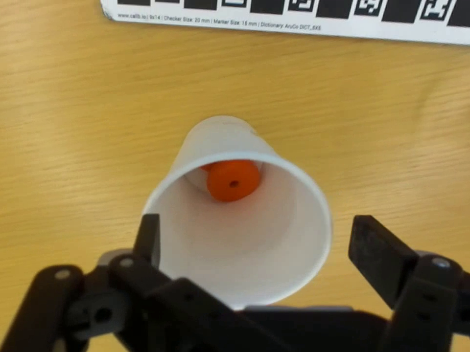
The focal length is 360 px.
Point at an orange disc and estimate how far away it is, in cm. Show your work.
Location: (234, 179)
Edge pixels: (206, 184), (260, 177)
Size in the image = sqrt((260 - 206)^2 + (184 - 177)^2) = 54 px
True size: about 3.8 cm
Distance = focal length * true size / size in the image = 360 * 3.8 / 54 = 25.3 cm
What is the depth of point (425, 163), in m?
0.264
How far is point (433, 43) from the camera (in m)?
0.229
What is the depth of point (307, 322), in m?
0.091
